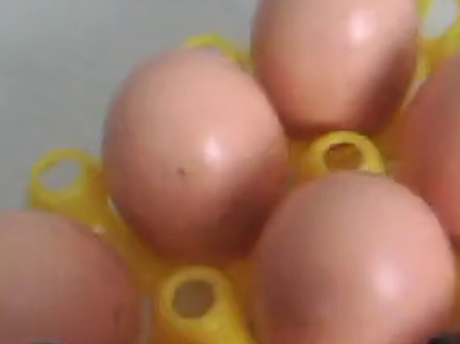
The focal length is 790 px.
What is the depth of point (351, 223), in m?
0.148
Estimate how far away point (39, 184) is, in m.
0.187
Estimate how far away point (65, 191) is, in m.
0.184
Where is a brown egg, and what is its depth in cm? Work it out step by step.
Position in the image: (333, 39)
Endpoints: (252, 36), (415, 36)
Size in the image = 415 - 252 = 163 px
Actual size ≈ 3.8 cm
Depth = focal length · actual size / size in the image = 790 · 3.8 / 163 = 18.4 cm
